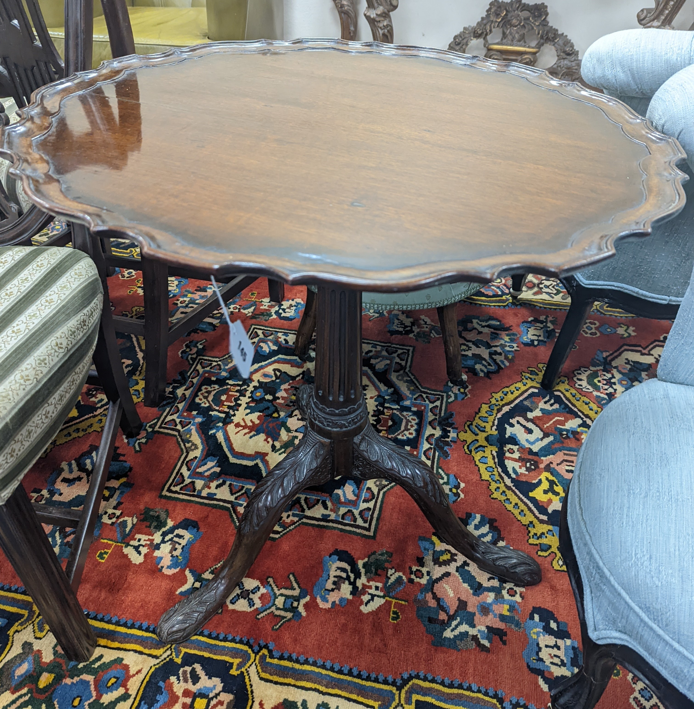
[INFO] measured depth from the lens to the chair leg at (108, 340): 4.2 ft
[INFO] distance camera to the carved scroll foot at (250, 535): 3.9 ft
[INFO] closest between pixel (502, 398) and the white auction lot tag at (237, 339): the white auction lot tag at (237, 339)
